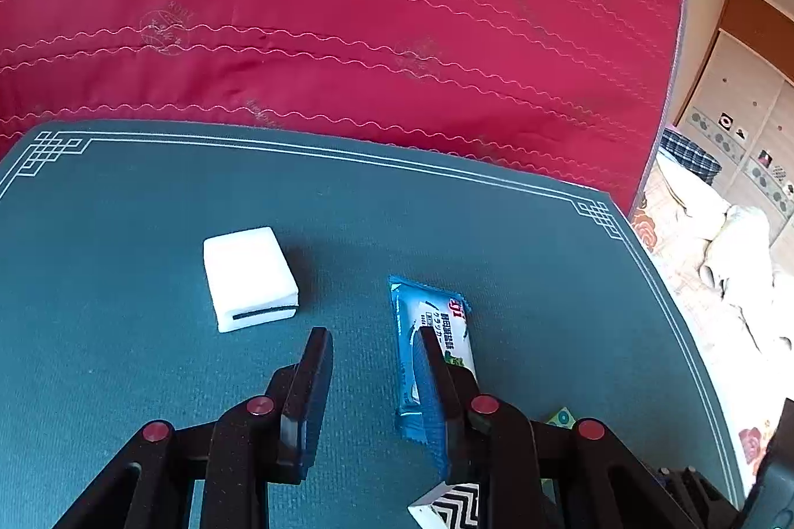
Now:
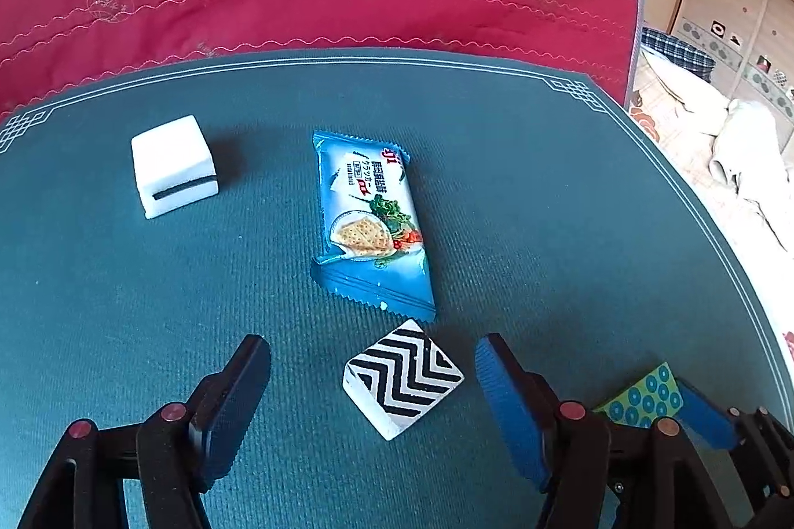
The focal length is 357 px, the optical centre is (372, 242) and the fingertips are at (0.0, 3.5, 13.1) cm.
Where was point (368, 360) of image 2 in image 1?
[446, 502]
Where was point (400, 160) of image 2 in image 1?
[463, 313]
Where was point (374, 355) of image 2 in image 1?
[450, 498]
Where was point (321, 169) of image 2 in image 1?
[399, 316]
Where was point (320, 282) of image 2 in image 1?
[399, 428]
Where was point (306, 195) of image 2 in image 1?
[378, 331]
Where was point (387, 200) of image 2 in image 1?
[454, 357]
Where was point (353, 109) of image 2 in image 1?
[411, 232]
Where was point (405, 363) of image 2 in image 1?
[469, 503]
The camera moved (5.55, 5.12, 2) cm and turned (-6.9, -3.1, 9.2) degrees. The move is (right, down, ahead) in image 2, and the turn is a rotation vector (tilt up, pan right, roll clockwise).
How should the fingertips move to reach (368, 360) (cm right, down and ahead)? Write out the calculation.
Match in image 1: (446, 502)
Lens distortion: too large to triangulate
Depth ≈ 11.6 cm
Right of the camera ≈ -0.1 cm
Down from the camera ≈ 4.0 cm
Offset = (right, down, depth) - fingertips = (-0.1, 4.0, 11.6) - (0.0, 3.5, 13.1) = (-0.1, 0.5, -1.5) cm
Would the fingertips close on that exact spot? yes
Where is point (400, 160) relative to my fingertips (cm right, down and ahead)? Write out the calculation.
Match in image 1: (463, 313)
Lens distortion: small
Corrected for the turn = (463, 313) rotated by (6.9, 3.1, -9.2) degrees = (489, 253)
Disparity in y = 253 - 160 = 93 px
Pixels from centre = 253 - 242 = 11 px
Depth = (focal length · move down - pixels from centre · move ahead) / disparity = (357 · 5.12 - 11 · 2) / 93 = (1827.84 - 22) / 93 = 1805.84 / 93 = 19.4 cm
Right of the camera = (x - centre x) · depth / focal length = (400 - 372) · 19.4 / 357 = 1.5 cm
Down from the camera = (y - centre y) · depth / focal length = (160 - 242) · 19.4 / 357 = -4.5 cm
Offset = (right, down, depth) - fingertips = (1.5, -4.5, 19.4) - (0.0, 3.5, 13.1) = (1.5, -8.0, 6.3) cm
Would the fingertips close on that exact spot? no
